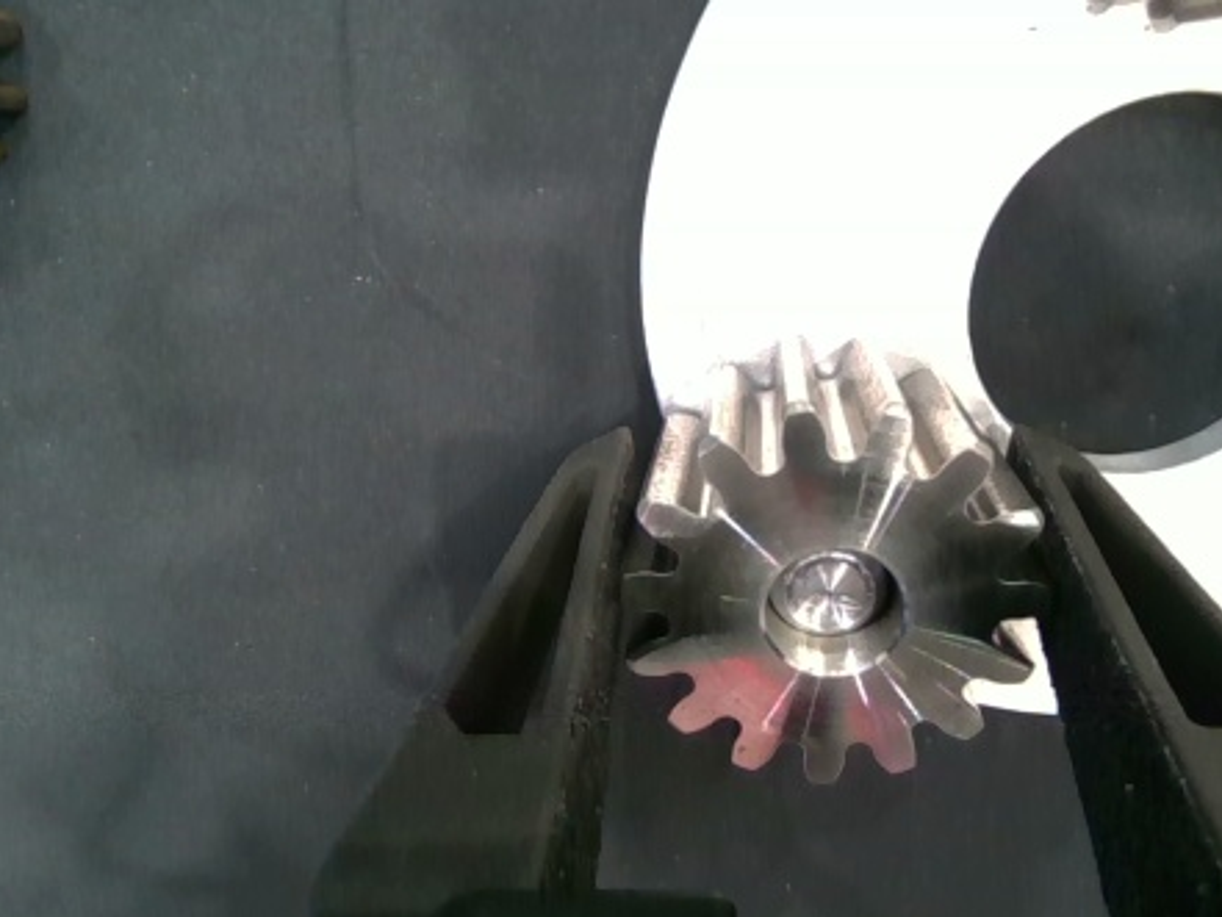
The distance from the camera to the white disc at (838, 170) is 113 mm.
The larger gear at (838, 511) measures 42 mm across.
